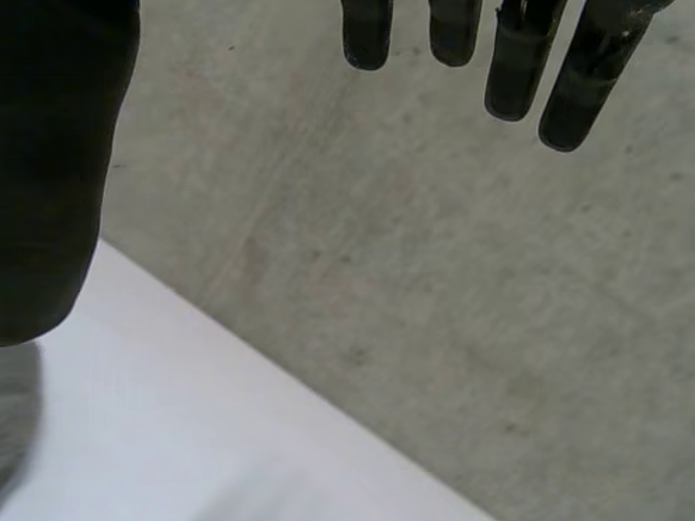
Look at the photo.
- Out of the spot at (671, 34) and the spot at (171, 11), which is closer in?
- The spot at (671, 34).
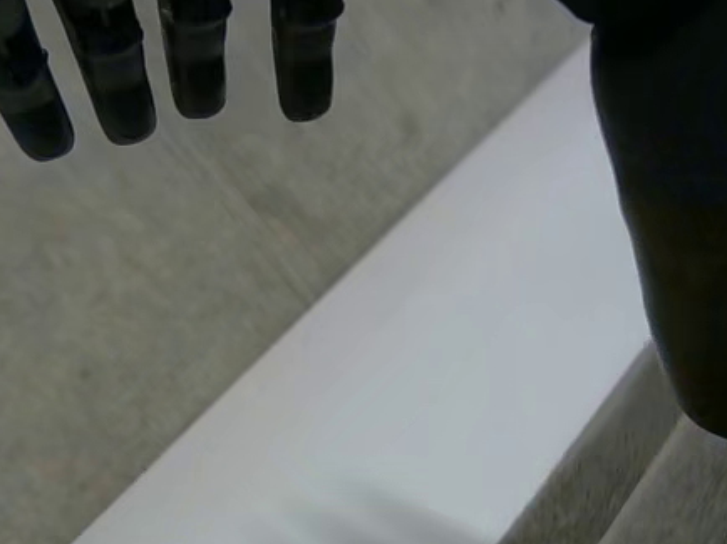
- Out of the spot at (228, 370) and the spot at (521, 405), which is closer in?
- The spot at (521, 405).
